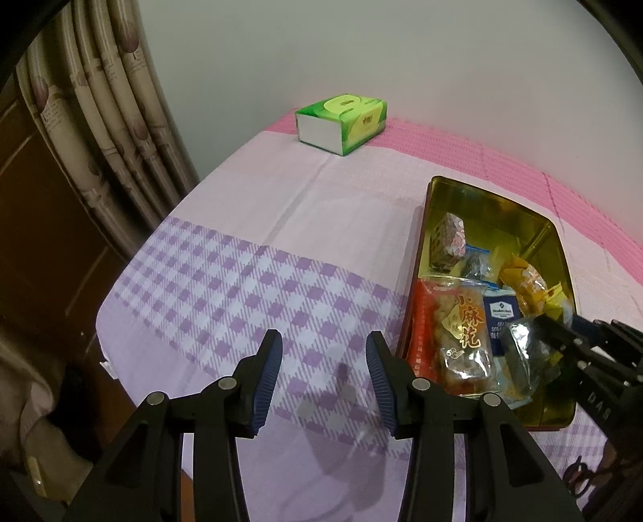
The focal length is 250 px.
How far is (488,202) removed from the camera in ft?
0.757

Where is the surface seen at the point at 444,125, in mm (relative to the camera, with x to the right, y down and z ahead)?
(244, -293, 386)

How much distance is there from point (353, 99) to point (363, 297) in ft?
1.116

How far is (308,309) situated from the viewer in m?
0.211

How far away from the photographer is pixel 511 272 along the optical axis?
197 millimetres

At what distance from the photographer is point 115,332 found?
0.206 m

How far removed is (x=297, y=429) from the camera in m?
0.157

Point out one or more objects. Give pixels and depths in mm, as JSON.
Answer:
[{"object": "tin", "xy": [502, 225], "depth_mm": 245}, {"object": "green tissue pack", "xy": [342, 121], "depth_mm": 299}]

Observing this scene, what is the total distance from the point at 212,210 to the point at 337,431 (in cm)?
29.0

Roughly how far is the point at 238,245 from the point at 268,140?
0.810ft

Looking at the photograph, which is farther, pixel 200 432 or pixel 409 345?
pixel 409 345

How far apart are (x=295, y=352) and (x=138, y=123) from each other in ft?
2.888

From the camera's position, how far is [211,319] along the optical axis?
8.39 inches

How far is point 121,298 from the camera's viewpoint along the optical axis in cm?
23.0

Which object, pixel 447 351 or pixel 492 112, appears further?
pixel 492 112

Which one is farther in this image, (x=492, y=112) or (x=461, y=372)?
(x=492, y=112)

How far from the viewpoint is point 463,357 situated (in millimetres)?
133

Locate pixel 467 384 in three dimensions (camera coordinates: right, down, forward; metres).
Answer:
(0.093, 0.072, 0.126)
